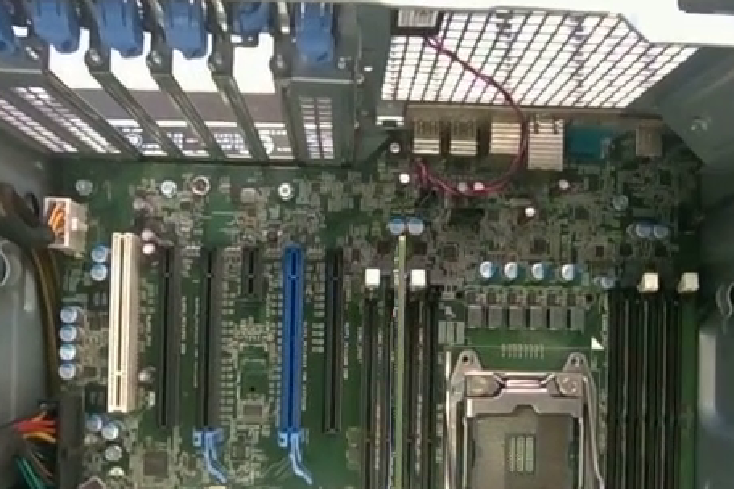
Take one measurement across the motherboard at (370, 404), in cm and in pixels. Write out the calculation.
True span: about 30.6 cm
Opposite edges: (87, 414), (692, 394)
Apparent span = sqrt((692 - 87)^2 + (414 - 394)^2) = 605 px
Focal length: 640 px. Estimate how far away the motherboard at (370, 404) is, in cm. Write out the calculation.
Depth = focal length * true span / apparent span = 640 * 30.6 / 605 = 32.4 cm
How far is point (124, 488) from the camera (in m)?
0.315
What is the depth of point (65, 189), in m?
0.315
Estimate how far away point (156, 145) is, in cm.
29.4
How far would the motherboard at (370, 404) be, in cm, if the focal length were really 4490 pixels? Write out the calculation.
Depth = focal length * true span / apparent span = 4490 * 30.6 / 605 = 227.1 cm
